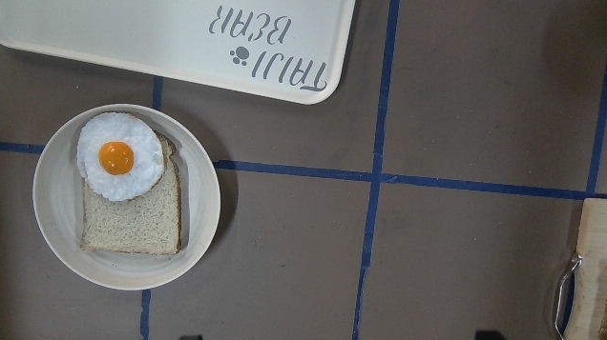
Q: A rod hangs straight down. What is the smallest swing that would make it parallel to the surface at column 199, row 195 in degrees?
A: ~61 degrees
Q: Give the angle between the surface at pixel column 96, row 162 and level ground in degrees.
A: ~14 degrees
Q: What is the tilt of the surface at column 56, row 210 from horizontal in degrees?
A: ~36 degrees
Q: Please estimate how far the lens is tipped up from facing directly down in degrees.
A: ~6 degrees
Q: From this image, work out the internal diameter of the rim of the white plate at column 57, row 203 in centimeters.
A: ~18.7 cm
